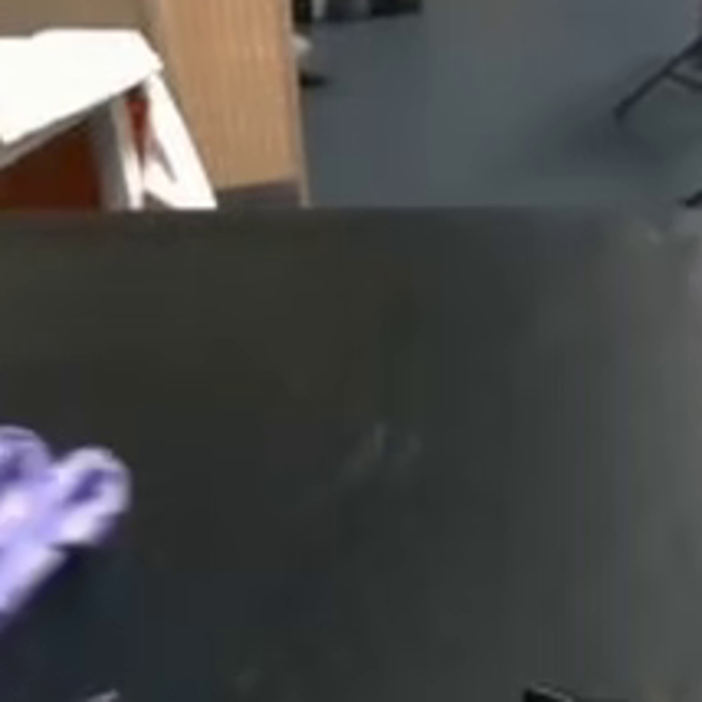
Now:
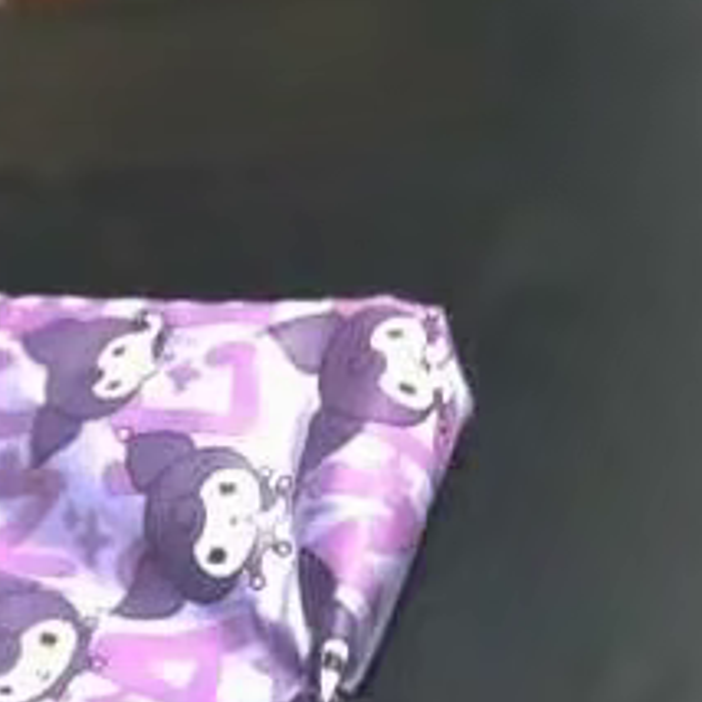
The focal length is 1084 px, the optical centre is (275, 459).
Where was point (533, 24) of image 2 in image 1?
[400, 287]
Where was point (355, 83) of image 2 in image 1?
[255, 316]
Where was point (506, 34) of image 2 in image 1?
[379, 292]
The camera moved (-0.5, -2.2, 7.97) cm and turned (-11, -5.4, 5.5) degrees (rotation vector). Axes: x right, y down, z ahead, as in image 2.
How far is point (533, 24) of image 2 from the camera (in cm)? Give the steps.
Same point in image 1: (400, 287)
Lens distortion: small
Corrected for the turn = (400, 287) rotated by (11, 5.4, -5.5) degrees = (486, 42)
Shift in x = 486 − 533 = -47 px
Pixels from centre = 486 − 275 = 211 px
Depth = (focal length × move right − pixels from centre × move ahead) / shift = (1084 × (-0.5) − 211 × 7.97) / (-47) = (-542 − 1681.67) / (-47) = -2223.67 / (-47) = 47.3 cm
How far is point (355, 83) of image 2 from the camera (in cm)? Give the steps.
Same point in image 1: (255, 316)
Lens distortion: small
Corrected for the turn = (255, 316) rotated by (11, 5.4, -5.5) degrees = (334, 93)
Shift in x = 334 − 355 = -21 px
Pixels from centre = 334 − 275 = 59 px
Depth = (focal length × move right − pixels from centre × move ahead) / shift = (1084 × (-0.5) − 59 × 7.97) / (-21) = (-542 − 470.23) / (-21) = -1012.23 / (-21) = 48.2 cm
